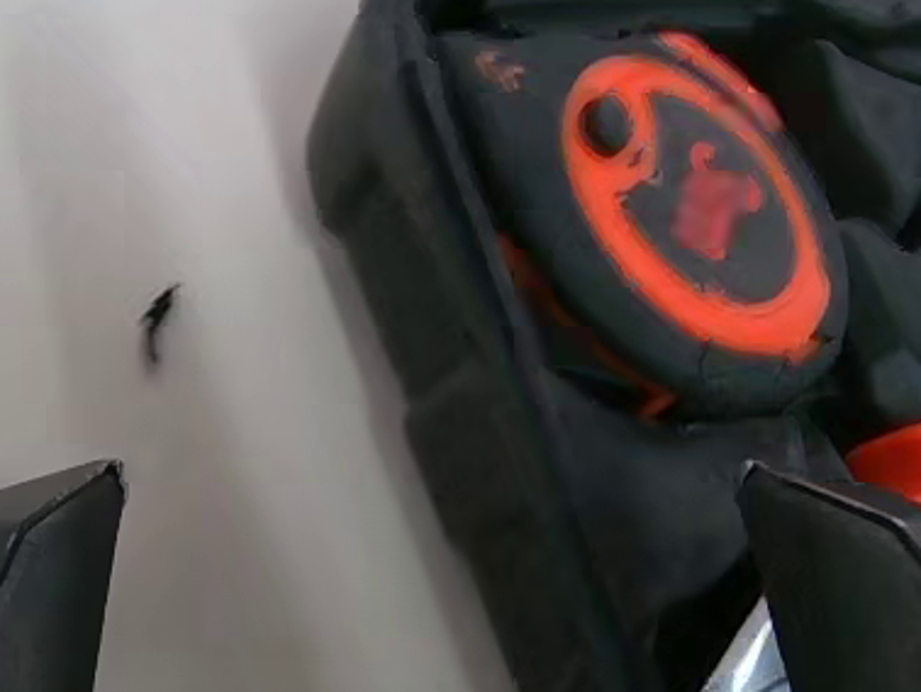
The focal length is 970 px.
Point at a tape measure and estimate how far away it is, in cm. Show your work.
Location: (646, 181)
Opposite edges: (590, 36), (744, 413)
Apparent size = √((744 - 590)² + (413 - 36)²) = 407 px
True size ≈ 5.6 cm
Distance from the camera = focal length · true size / apparent size = 970 · 5.6 / 407 = 13.3 cm
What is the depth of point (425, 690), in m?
0.120
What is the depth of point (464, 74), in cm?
12.2
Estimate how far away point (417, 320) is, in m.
0.121
